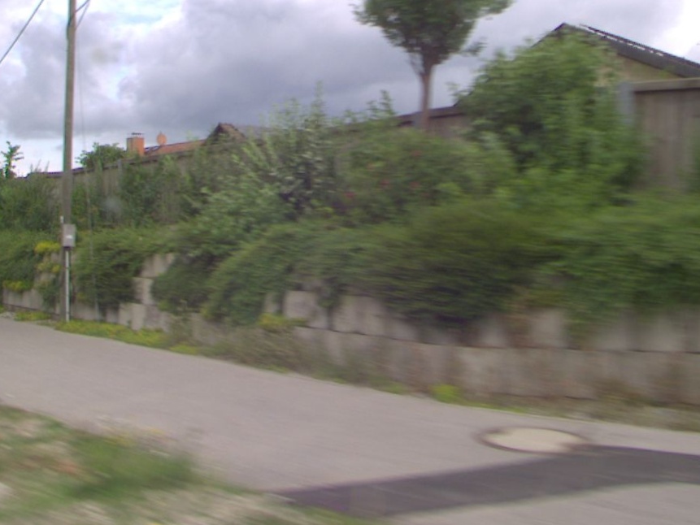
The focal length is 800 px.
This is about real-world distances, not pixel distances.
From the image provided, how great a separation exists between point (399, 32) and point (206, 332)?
468cm

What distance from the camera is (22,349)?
9.92 meters

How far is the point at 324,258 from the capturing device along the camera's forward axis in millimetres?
9106

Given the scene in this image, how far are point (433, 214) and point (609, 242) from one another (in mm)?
1738

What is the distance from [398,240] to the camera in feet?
27.0

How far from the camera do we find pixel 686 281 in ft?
23.4

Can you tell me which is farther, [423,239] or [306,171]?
[306,171]

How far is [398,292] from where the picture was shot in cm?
812

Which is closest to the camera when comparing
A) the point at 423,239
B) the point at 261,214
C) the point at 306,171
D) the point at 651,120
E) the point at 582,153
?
the point at 423,239

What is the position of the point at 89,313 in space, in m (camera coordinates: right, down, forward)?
(-4.64, 0.86, 14.01)

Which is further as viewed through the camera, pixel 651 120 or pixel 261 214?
pixel 261 214

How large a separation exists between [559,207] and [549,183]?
2.43 ft

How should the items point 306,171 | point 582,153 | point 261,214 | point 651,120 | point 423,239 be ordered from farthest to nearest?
point 306,171 → point 261,214 → point 651,120 → point 582,153 → point 423,239

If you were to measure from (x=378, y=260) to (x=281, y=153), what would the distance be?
506 centimetres

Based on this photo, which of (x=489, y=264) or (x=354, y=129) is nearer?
(x=489, y=264)

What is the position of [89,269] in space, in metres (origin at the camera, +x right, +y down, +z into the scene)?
(-4.55, 0.12, 13.72)

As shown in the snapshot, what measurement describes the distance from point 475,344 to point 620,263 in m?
1.43

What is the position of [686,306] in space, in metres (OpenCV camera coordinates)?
(2.87, 0.36, 7.06)

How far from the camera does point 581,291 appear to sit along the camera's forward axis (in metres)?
7.22

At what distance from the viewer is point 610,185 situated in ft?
29.4

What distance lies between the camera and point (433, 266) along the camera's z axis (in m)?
7.69

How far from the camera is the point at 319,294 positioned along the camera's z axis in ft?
30.2

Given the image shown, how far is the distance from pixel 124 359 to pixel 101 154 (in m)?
10.9
